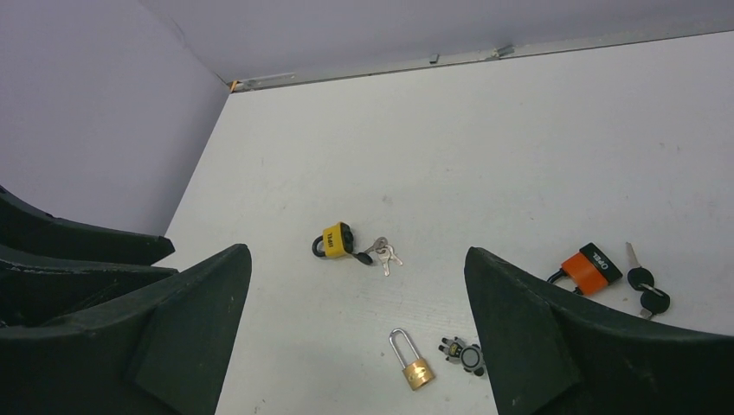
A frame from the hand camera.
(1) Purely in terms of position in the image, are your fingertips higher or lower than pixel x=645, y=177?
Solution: In the image, the fingertips appear lower than pixel x=645, y=177.
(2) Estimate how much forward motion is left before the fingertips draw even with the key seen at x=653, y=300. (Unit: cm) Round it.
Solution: 9 centimetres from the fingertips.
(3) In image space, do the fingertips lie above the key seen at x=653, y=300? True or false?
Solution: True.
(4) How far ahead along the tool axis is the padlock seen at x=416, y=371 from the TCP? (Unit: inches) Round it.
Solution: Close to 2 inches.
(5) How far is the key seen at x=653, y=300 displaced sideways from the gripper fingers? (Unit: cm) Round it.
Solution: For the key seen at x=653, y=300: 30 centimetres to the right.
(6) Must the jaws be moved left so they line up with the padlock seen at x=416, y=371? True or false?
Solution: False.
